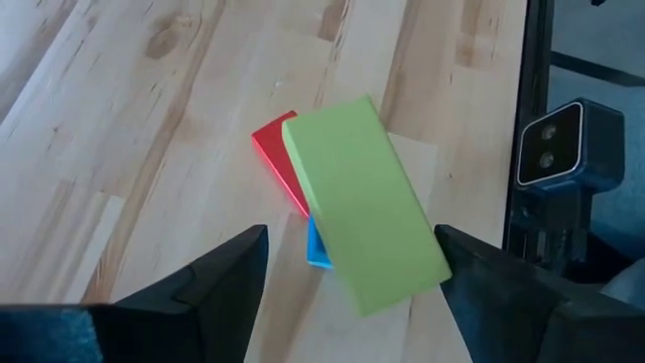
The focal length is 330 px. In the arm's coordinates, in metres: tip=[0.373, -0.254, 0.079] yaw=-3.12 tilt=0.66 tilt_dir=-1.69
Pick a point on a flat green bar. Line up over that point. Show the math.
Flat green bar: pixel (365, 202)
Going straight down, the gripper lands at: (354, 241)
Offset right in the picture ≈ 0.000 m
Offset up in the picture ≈ 0.008 m
Picture right, in the arm's axes = (cos(yaw), sin(yaw)) = (cos(-3.12), sin(-3.12)) = (-1.000, -0.022)
Picture up, in the arm's axes = (-sin(yaw), cos(yaw)) = (0.022, -1.000)
Move = offset right × picture right + offset up × picture up = 0.000 × (-1.000, -0.022) + 0.008 × (0.022, -1.000) = (0.000, -0.008) m
Target = tip + move = (0.373, -0.254) + (0.000, -0.008) = (0.373, -0.262) m
Distance to move = √(0.000² + (-0.008)²) = 0.008 m
Lined up already (within 0.02 m)? 0.008 < 0.02, so yes
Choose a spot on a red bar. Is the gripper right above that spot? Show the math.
Red bar: pixel (277, 157)
Going straight down, the gripper lands at: (354, 241)
Offset right in the picture ≈ -0.030 m
Offset up in the picture ≈ 0.057 m
Picture right, in the arm's axes = (cos(yaw), sin(yaw)) = (cos(-3.12), sin(-3.12)) = (-1.000, -0.022)
Picture up, in the arm's axes = (-sin(yaw), cos(yaw)) = (0.022, -1.000)
Move = offset right × picture right + offset up × picture up = -0.030 × (-1.000, -0.022) + 0.057 × (0.022, -1.000) = (0.031, -0.056) m
Target = tip + move = (0.373, -0.254) + (0.031, -0.056) = (0.404, -0.310) m
Distance to move = √(0.031² + (-0.056)²) = 0.064 m
Lined up (within 0.02 m)? 0.064 ≥ 0.02, so no
